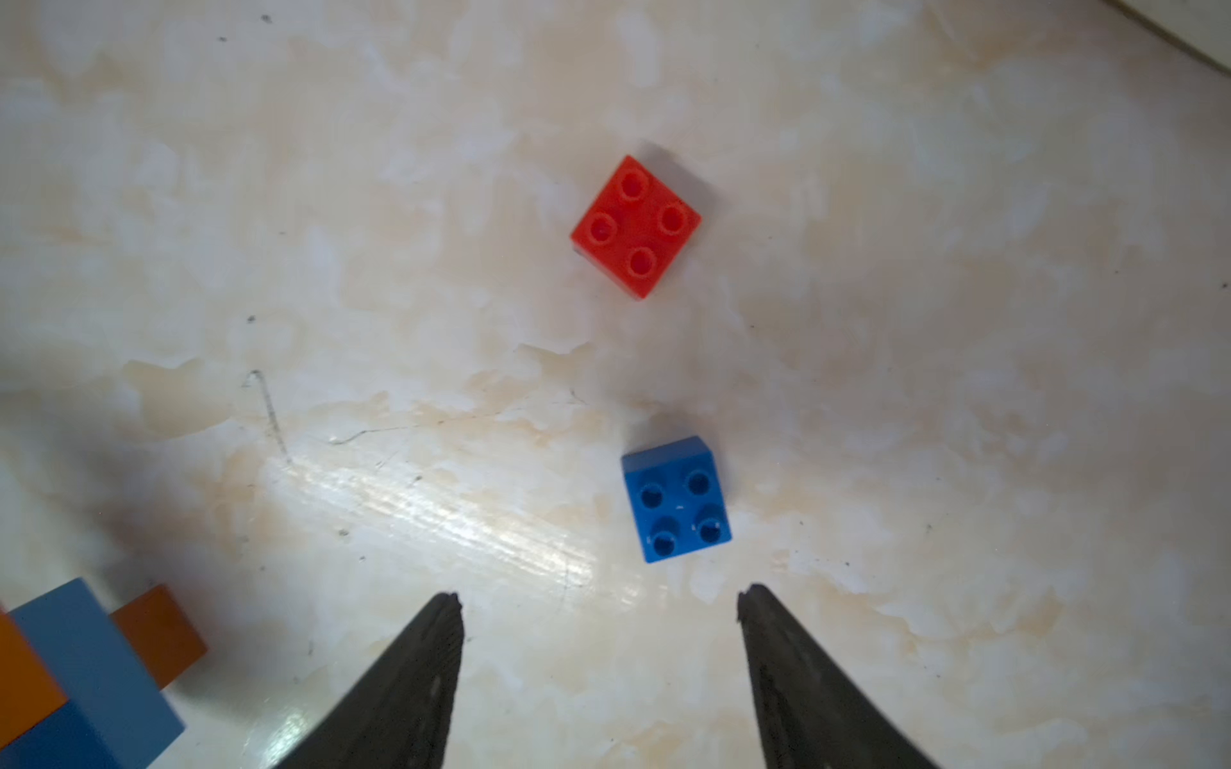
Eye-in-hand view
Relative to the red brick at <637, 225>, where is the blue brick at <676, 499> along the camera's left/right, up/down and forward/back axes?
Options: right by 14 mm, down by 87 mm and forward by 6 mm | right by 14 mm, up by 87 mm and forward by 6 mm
right by 14 mm, down by 87 mm and forward by 6 mm

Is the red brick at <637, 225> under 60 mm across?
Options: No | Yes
Yes

